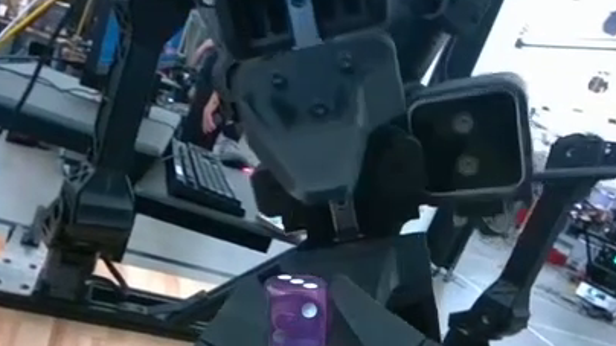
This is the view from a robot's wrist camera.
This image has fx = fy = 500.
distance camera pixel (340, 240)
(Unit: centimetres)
roughly 20.0 cm
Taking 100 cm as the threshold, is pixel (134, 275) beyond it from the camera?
nope
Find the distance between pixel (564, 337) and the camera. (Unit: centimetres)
roughly 409.6 cm
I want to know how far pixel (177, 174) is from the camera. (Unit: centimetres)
roughly 98.0 cm
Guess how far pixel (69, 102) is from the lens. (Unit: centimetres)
roughly 99.6 cm
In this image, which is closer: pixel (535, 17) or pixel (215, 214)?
pixel (215, 214)
